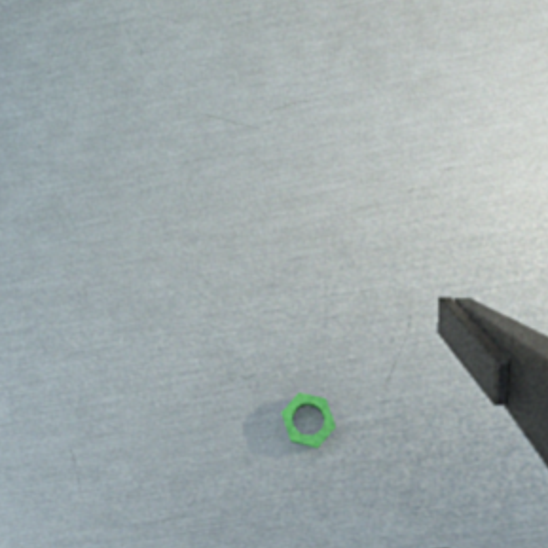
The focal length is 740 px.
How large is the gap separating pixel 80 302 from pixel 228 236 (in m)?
0.08

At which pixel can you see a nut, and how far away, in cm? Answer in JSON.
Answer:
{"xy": [321, 408], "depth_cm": 31.5}

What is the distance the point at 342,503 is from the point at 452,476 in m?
0.04

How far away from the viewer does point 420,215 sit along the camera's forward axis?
1.141 ft

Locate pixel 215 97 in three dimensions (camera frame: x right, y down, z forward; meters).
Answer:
(-0.030, -0.090, 0.372)

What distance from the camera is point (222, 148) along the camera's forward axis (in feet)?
1.19

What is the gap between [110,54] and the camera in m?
0.38

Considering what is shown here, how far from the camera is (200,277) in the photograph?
0.34 metres

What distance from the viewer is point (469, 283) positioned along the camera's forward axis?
0.34m

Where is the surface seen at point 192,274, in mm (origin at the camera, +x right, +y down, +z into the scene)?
(-38, 0, 346)

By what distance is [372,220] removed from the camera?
0.35 metres

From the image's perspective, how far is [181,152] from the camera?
1.194 feet

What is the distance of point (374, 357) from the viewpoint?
1.085 ft
